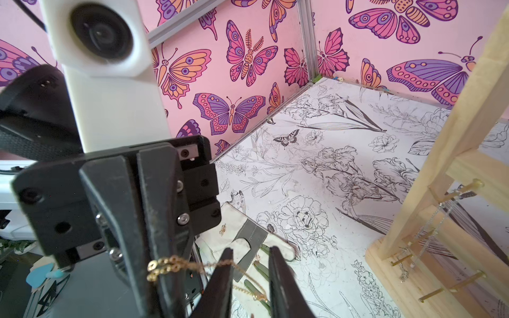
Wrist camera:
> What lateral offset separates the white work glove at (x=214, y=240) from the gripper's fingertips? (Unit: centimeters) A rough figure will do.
left: 9 cm
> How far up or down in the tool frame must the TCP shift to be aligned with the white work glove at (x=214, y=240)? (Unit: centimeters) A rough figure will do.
down: 31 cm
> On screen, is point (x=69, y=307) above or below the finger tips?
below
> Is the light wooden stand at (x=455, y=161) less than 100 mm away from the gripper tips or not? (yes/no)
no
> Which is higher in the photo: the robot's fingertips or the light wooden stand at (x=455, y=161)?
the light wooden stand at (x=455, y=161)
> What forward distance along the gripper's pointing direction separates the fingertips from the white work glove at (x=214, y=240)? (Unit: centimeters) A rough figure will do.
26 cm
